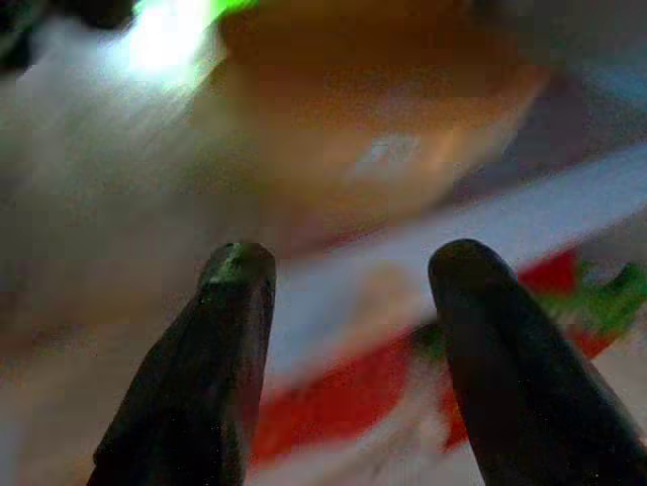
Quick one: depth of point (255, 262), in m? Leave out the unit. 0.087
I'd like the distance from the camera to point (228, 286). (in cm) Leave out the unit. 7.6
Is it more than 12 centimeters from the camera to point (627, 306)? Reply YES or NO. YES
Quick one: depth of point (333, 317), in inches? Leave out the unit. 5.4
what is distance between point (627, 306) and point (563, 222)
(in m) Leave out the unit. 0.142
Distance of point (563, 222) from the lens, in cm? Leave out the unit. 18.9
